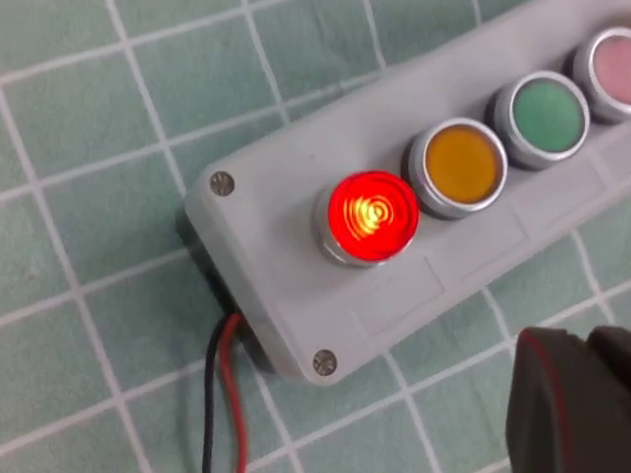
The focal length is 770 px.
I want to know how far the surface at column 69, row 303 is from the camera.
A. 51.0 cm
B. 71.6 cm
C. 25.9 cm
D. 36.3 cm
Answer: C
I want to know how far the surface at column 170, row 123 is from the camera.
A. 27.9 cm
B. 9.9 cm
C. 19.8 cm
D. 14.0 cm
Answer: A
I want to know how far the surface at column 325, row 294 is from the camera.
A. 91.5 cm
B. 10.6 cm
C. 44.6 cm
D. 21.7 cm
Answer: D
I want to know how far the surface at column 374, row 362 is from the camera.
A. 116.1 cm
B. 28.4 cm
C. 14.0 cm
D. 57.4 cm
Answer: B
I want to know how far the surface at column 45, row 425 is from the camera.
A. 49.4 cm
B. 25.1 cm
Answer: B
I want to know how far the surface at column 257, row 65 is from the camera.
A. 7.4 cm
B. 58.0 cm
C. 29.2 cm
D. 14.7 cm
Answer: C
